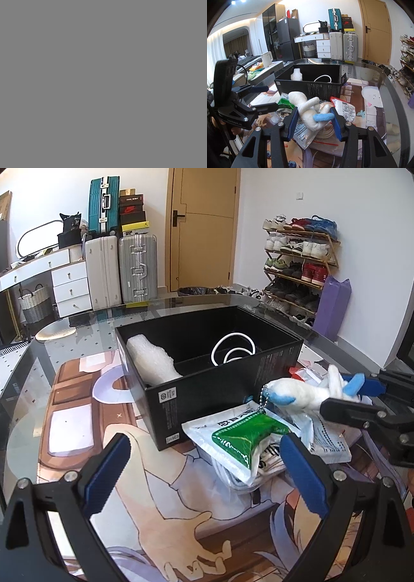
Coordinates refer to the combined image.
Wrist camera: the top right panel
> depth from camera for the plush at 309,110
About 110 millimetres.
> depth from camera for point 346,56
About 1630 millimetres.
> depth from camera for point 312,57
About 2067 millimetres.
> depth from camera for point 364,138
About 59 millimetres.
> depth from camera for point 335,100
About 156 millimetres.
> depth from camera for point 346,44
About 1460 millimetres.
